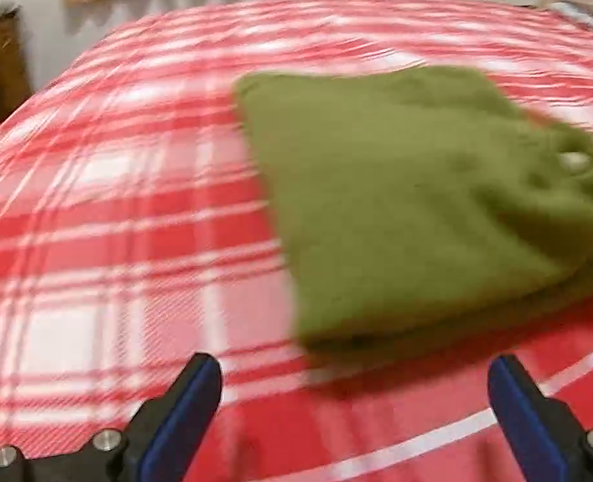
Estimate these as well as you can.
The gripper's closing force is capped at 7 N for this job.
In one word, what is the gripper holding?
Nothing
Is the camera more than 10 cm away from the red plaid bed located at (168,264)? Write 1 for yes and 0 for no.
1
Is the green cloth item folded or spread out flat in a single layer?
The green cloth item is folded.
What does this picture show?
A folded green cloth item lies on a red and white plaid fabric surface, with two dark gripper fingers at the bottom of the view.
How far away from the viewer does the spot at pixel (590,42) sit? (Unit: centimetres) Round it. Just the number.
80
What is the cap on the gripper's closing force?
7 N
